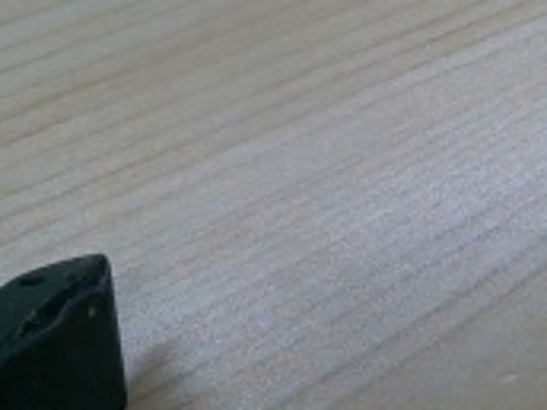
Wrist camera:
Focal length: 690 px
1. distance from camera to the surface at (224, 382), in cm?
10
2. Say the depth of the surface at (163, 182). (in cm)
12
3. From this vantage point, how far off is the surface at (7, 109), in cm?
13
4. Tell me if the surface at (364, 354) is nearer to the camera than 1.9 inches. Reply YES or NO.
NO
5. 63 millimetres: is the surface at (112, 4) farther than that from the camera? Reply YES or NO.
YES
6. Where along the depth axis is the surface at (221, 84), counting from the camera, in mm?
130
